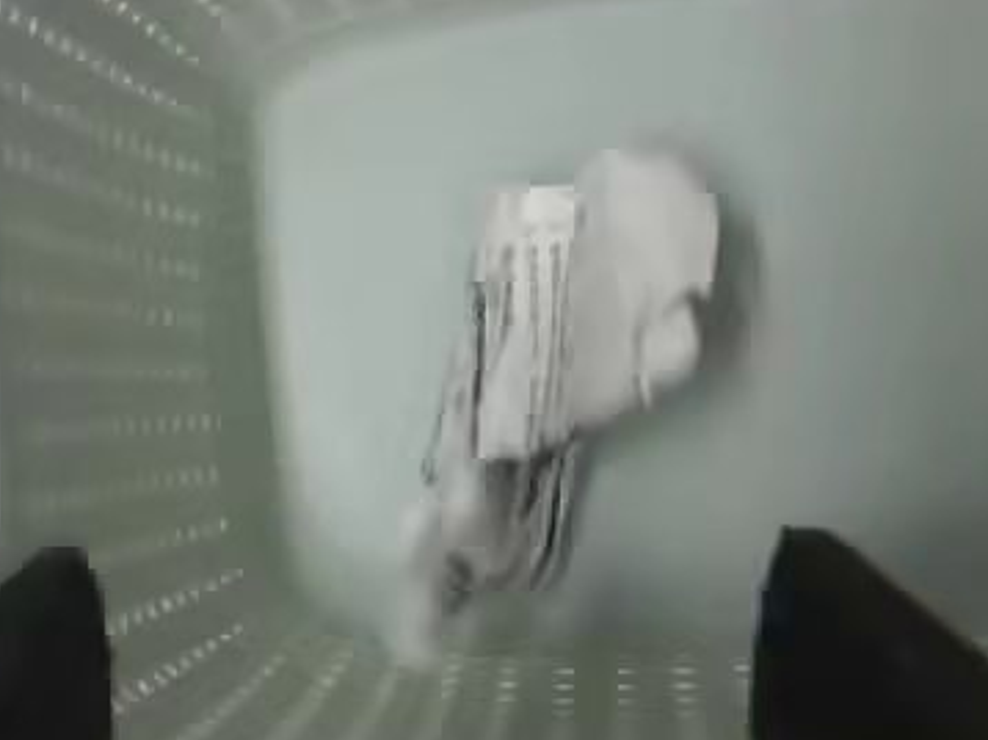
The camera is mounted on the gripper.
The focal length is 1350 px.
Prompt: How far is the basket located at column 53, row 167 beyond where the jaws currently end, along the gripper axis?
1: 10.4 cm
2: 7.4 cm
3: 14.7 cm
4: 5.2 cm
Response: 1

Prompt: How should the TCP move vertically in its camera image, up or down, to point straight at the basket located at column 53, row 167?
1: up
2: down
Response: 1

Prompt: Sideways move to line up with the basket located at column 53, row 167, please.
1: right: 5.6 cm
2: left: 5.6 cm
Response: 2

